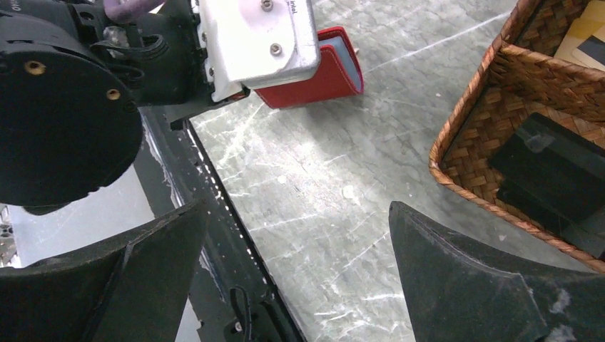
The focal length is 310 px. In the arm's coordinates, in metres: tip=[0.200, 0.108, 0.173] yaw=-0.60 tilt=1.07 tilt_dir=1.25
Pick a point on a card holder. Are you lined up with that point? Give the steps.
Card holder: pixel (334, 82)
Going straight down, the gripper lands at: (383, 209)
Offset right in the image ≈ -0.032 m
Offset up in the image ≈ 0.119 m
Image right, in the arm's axes = (cos(yaw), sin(yaw)) = (cos(-0.60), sin(-0.60)) = (0.825, -0.565)
Image up, in the arm's axes = (-sin(yaw), cos(yaw)) = (0.565, 0.825)
Move = offset right × image right + offset up × image up = -0.032 × (0.825, -0.565) + 0.119 × (0.565, 0.825) = (0.041, 0.116) m
Target = tip + move = (0.200, 0.108) + (0.041, 0.116) = (0.241, 0.224) m
Distance to move = √(0.041² + 0.116²) = 0.123 m
Lined up (within 0.02 m)? 0.123 ≥ 0.02, so no
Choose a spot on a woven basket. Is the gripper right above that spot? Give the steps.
Woven basket: pixel (526, 82)
Going straight down, the gripper lands at: (383, 209)
Offset right in the image ≈ 0.117 m
Offset up in the image ≈ 0.092 m
Image right, in the arm's axes = (cos(yaw), sin(yaw)) = (cos(-0.60), sin(-0.60)) = (0.825, -0.565)
Image up, in the arm's axes = (-sin(yaw), cos(yaw)) = (0.565, 0.825)
Move = offset right × image right + offset up × image up = 0.117 × (0.825, -0.565) + 0.092 × (0.565, 0.825) = (0.149, 0.010) m
Target = tip + move = (0.200, 0.108) + (0.149, 0.010) = (0.349, 0.118) m
Distance to move = √(0.149² + 0.010²) = 0.149 m
Lined up (within 0.02 m)? 0.149 ≥ 0.02, so no
